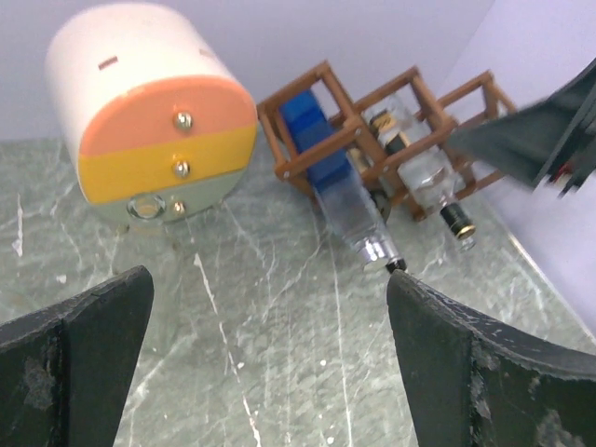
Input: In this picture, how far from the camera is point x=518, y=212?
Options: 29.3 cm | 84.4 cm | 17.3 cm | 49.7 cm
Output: 84.4 cm
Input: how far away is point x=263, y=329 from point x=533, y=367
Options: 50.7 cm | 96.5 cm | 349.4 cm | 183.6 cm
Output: 50.7 cm
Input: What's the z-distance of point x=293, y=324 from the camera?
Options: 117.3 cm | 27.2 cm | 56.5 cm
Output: 56.5 cm
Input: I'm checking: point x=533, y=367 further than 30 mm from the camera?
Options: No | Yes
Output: Yes
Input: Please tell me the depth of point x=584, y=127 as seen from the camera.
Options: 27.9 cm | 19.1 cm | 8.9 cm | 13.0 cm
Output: 27.9 cm
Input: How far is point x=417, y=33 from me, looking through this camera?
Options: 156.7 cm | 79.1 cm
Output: 79.1 cm
